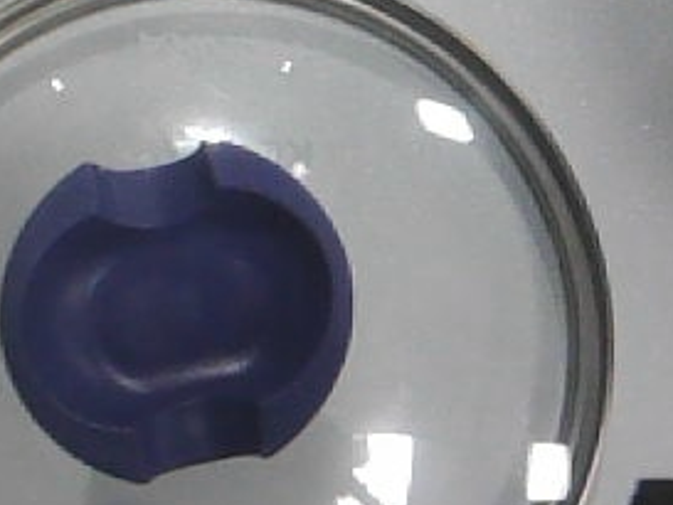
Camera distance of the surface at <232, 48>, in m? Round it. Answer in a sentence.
From the look of it, the surface at <232, 48> is 0.28 m from the camera.

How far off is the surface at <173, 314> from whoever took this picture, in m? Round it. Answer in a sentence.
Looking through the camera, the surface at <173, 314> is about 0.22 m away.

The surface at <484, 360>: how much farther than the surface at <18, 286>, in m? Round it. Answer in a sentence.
The surface at <484, 360> is farther from the camera than the surface at <18, 286> by 0.06 m.

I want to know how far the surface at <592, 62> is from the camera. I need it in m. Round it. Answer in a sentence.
The surface at <592, 62> appears at a camera distance of 0.28 m.

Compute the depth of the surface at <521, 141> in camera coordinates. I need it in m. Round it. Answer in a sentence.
Measured from the camera, the surface at <521, 141> is 0.27 m away.

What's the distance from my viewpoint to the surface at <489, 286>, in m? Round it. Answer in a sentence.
Relative to the camera, the surface at <489, 286> sits at a depth of 0.27 m.

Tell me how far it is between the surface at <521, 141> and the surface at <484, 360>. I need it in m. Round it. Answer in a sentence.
A string stretched from the surface at <521, 141> to the surface at <484, 360> would measure 0.05 m.

